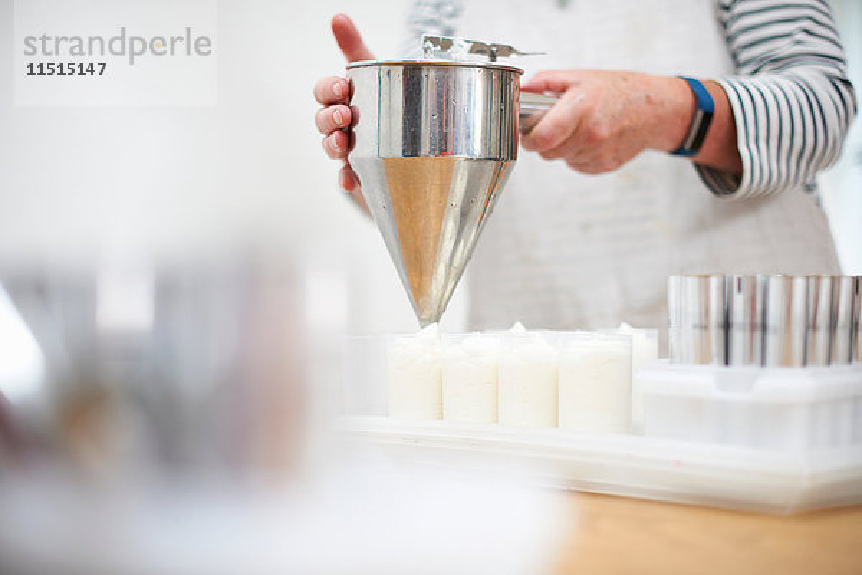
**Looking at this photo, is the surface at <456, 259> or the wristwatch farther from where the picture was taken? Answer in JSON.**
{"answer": "wristwatch"}

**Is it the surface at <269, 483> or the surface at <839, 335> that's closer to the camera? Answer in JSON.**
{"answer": "surface at <269, 483>"}

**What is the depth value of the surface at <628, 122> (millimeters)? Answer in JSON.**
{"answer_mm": 1155}

